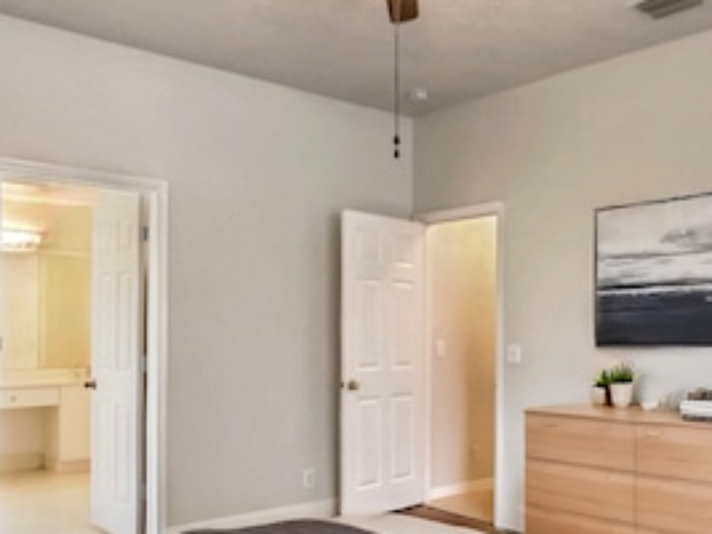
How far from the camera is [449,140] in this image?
18.4ft

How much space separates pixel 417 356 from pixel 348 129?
1.61m

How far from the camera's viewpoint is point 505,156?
16.9 ft

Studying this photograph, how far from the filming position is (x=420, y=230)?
18.9ft

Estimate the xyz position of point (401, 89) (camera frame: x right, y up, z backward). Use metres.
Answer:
(0.32, 1.08, -5.27)

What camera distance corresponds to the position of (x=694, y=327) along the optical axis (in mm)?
3922

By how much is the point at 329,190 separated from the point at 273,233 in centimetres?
53

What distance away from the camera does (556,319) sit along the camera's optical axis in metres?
4.70

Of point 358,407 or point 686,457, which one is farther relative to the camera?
point 358,407

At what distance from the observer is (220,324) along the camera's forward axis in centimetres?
495

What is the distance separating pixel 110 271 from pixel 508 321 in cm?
245

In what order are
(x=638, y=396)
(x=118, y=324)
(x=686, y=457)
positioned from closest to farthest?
1. (x=686, y=457)
2. (x=638, y=396)
3. (x=118, y=324)

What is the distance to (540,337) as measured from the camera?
479cm

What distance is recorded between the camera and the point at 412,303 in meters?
5.67

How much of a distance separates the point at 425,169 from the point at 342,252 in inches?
38.1

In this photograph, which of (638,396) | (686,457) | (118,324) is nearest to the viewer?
(686,457)

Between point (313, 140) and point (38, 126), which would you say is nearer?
point (38, 126)

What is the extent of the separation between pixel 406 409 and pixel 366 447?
0.46 m

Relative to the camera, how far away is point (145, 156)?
4802 mm

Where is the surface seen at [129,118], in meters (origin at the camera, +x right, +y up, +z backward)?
(-1.19, 0.76, -4.78)

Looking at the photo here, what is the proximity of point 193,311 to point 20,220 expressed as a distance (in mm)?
3306

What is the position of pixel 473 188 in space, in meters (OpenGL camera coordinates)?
(0.80, 0.50, -5.37)

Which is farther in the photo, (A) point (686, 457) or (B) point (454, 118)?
(B) point (454, 118)
